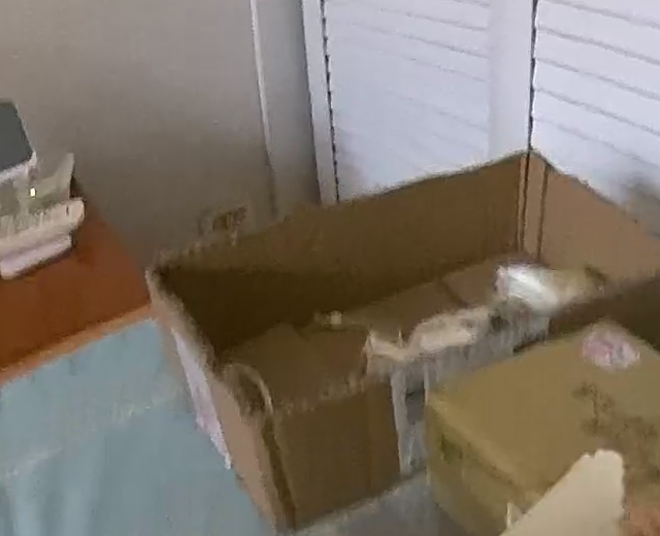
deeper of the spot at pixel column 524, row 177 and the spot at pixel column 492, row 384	spot at pixel column 524, row 177
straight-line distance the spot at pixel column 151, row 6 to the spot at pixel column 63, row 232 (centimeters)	36.5
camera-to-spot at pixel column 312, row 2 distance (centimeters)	96.2
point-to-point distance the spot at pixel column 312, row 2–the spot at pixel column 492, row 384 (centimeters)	78.7
